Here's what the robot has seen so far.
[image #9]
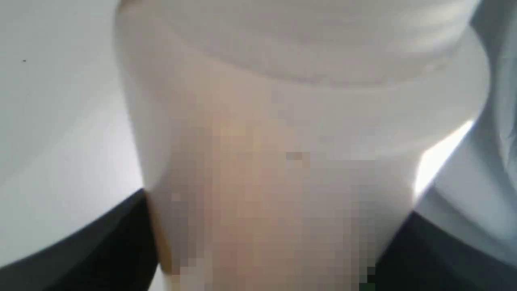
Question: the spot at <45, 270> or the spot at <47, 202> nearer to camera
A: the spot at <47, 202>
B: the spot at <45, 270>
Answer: B

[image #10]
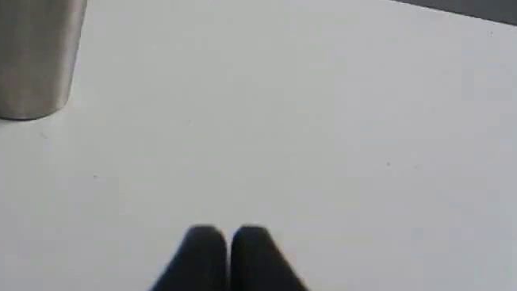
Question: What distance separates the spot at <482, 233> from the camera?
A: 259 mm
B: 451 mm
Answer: B

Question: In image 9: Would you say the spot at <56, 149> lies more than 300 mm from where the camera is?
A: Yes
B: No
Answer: B

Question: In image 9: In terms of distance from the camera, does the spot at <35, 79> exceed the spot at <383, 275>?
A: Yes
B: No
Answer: A

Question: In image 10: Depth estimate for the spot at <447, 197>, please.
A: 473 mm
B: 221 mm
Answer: A

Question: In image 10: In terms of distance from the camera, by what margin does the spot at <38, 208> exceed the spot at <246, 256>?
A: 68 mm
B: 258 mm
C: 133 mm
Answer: B

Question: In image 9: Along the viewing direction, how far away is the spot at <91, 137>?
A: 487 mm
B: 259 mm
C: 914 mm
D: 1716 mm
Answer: B

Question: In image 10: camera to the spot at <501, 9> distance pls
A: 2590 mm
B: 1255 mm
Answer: B

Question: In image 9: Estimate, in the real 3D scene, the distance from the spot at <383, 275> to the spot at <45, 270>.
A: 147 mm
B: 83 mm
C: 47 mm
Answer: B

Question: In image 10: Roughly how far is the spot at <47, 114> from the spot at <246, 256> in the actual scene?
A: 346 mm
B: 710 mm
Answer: A

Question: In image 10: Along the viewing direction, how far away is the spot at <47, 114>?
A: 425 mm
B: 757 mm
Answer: A

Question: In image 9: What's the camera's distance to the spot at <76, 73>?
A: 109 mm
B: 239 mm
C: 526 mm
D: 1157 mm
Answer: B

